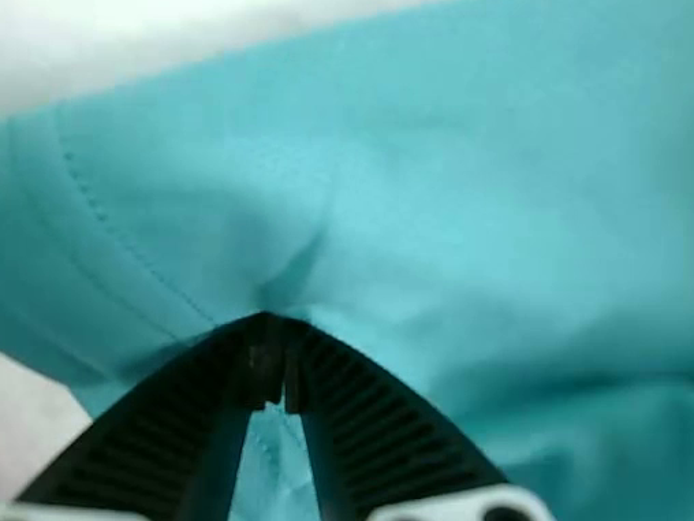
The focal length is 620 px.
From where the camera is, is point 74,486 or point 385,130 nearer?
point 74,486

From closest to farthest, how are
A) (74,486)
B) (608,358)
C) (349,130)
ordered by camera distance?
1. (74,486)
2. (349,130)
3. (608,358)

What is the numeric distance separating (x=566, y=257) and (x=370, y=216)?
0.044m

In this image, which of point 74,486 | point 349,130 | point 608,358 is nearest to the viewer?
point 74,486

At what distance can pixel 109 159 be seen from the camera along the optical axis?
0.349 ft

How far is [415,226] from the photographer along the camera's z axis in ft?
0.407

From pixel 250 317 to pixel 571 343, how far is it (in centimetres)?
7.5

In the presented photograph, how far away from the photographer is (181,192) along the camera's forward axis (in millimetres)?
113

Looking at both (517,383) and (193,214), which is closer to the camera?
(193,214)

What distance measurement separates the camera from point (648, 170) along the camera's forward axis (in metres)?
0.124

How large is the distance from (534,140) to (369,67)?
0.036 metres

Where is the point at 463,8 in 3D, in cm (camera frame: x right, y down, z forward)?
(1.9, -4.2, 10.3)

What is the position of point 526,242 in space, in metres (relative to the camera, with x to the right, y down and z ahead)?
(0.037, -0.004, 0.131)

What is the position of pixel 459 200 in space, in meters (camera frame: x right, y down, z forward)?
(0.022, -0.012, 0.123)

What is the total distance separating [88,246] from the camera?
11.7 cm

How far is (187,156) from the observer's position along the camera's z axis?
0.108 meters

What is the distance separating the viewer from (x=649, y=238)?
0.133 metres

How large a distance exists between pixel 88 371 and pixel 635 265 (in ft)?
0.391

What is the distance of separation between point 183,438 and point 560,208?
0.084m

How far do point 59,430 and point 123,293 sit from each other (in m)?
0.060

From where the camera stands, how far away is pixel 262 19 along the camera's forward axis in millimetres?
102

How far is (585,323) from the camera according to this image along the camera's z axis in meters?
0.146
